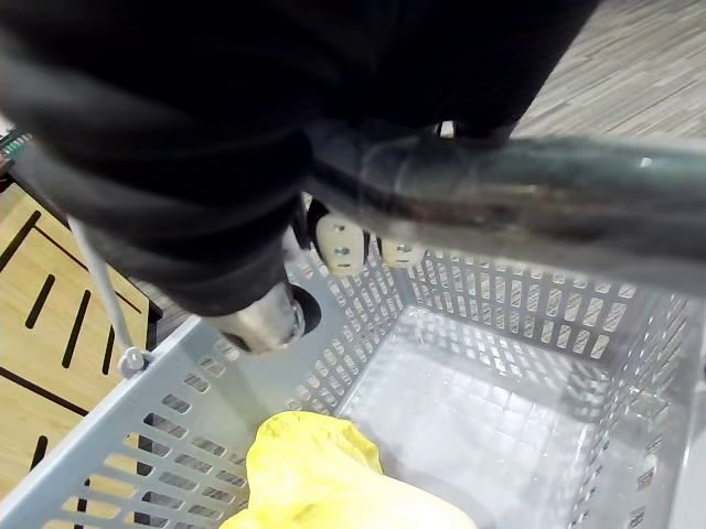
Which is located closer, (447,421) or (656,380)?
(656,380)

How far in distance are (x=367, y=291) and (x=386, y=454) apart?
15.4 centimetres

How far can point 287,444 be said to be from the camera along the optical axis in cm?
24.5

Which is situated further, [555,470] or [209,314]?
[555,470]

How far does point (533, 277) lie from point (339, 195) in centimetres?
26.1

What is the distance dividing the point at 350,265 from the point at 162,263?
56 mm

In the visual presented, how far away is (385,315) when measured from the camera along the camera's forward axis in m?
0.368

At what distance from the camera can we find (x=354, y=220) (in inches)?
2.83

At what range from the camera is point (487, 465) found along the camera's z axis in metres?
0.287

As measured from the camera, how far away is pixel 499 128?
6.6cm

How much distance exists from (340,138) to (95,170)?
41 mm

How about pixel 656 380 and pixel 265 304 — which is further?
pixel 656 380

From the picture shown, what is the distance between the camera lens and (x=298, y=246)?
0.096 metres

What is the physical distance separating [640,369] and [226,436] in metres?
0.281

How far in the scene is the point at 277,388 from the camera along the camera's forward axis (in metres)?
0.270

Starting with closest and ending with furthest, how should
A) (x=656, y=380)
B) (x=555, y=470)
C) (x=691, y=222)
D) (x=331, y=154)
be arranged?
(x=691, y=222) → (x=331, y=154) → (x=656, y=380) → (x=555, y=470)

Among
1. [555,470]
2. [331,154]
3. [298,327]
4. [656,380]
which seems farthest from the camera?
[555,470]

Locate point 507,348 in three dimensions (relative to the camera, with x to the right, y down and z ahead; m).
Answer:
(0.166, 0.072, 0.339)

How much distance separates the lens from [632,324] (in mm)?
249

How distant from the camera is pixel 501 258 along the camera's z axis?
60 millimetres

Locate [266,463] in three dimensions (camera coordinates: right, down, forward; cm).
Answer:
(-5.6, 13.3, 23.8)

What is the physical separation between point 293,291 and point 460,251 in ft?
0.183

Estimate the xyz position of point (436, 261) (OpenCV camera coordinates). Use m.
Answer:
(0.090, -0.016, 0.329)
